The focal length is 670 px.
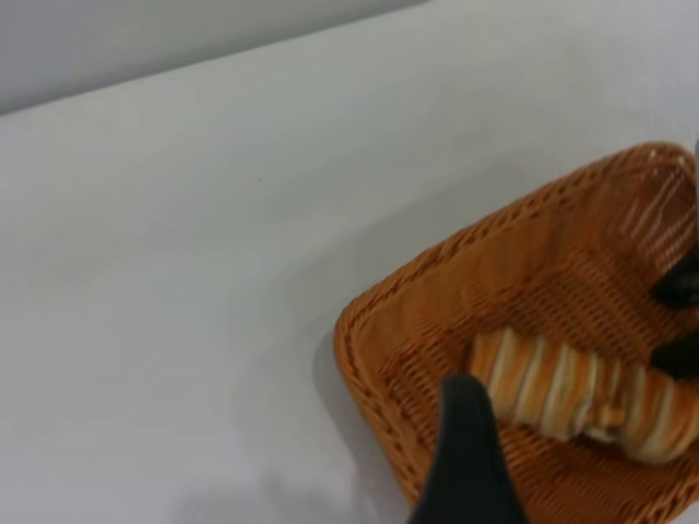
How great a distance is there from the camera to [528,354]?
448 millimetres

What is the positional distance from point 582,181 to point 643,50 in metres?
0.256

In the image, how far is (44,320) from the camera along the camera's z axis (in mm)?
482

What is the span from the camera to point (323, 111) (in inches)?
22.70

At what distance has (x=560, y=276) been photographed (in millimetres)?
525

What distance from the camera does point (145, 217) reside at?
1.709 feet

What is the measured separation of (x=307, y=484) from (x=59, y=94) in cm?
38.1

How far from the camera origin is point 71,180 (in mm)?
526

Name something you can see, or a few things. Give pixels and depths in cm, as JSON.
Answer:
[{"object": "bread", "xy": [567, 382], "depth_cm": 43.6}, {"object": "basket", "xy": [382, 359], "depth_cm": 47.2}]

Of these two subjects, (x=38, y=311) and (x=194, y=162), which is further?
(x=194, y=162)

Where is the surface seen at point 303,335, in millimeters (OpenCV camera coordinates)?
(-40, 49, 498)

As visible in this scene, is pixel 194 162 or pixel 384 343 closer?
pixel 384 343

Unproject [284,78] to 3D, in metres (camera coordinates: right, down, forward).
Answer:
(-0.063, -0.168, 0.586)

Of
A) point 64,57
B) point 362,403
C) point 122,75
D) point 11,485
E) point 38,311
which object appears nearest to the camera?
point 362,403

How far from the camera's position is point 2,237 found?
50.2 centimetres

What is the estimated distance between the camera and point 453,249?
0.441m

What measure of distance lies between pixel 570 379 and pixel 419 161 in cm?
22.6

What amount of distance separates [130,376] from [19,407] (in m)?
0.074
